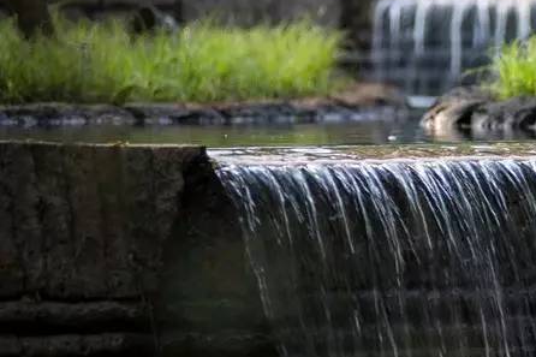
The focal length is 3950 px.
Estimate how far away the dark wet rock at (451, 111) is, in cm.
1989.1
